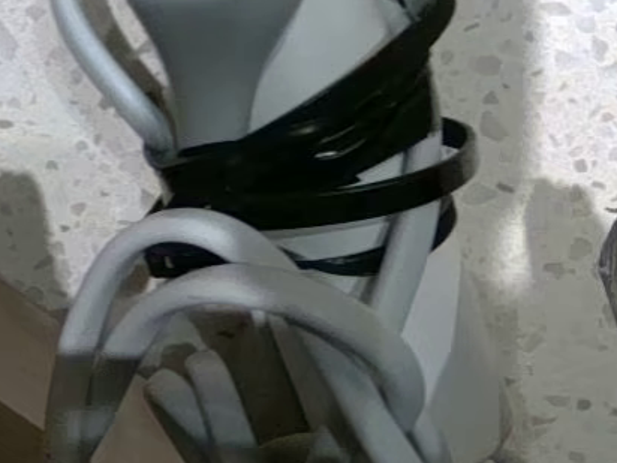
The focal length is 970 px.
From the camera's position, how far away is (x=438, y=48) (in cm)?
19.3

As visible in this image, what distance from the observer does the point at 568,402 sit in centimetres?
20.1

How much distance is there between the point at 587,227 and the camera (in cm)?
19.8

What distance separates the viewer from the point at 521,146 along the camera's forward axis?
0.196 meters

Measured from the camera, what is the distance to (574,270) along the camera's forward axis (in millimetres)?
199

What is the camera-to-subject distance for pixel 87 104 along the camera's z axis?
196 mm

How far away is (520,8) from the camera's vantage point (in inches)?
7.59
